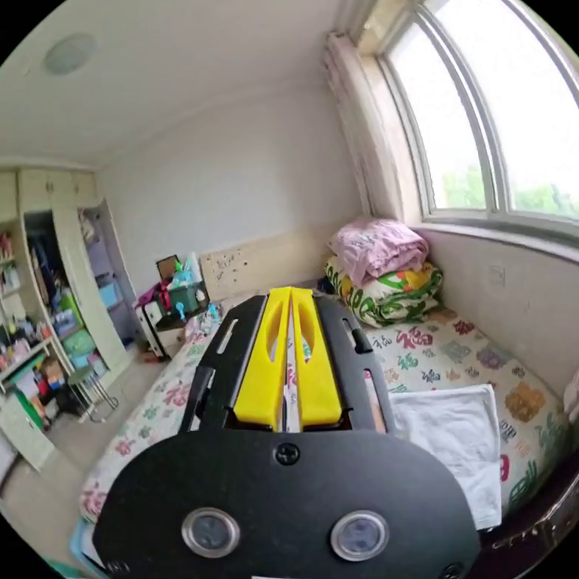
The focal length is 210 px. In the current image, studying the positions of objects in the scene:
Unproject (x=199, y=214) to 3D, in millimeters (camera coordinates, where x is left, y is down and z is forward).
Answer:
(1213, -1012, 2531)

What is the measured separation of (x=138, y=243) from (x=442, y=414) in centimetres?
358.9

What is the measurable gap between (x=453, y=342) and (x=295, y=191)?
7.684ft

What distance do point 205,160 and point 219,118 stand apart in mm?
648

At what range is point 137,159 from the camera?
2219 mm

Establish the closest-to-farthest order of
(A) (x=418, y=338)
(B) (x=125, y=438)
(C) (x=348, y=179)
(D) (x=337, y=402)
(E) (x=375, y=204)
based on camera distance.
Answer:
(D) (x=337, y=402)
(B) (x=125, y=438)
(A) (x=418, y=338)
(E) (x=375, y=204)
(C) (x=348, y=179)

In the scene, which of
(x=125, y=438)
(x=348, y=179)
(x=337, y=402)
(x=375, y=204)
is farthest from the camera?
(x=348, y=179)

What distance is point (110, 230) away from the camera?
245.3 centimetres

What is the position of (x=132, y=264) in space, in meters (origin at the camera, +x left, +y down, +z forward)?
(2.426, -0.394, 2.632)

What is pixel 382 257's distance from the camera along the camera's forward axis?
138.8cm

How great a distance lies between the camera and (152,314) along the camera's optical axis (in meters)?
2.374

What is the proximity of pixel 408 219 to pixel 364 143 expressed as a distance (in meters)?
0.946

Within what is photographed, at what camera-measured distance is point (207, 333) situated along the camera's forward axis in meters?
1.987

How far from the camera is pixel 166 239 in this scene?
258.3 centimetres

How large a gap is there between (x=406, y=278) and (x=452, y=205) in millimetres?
948

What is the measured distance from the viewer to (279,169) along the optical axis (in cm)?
239.5

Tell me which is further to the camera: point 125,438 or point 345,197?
point 345,197

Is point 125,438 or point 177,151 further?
point 177,151

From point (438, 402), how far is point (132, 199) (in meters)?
3.751

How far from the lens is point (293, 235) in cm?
264.1

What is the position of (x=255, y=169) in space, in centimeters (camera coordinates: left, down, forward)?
(43.8, -155.3, 239.1)

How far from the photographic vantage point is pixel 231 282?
2730mm

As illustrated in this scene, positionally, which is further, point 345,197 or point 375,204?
point 345,197
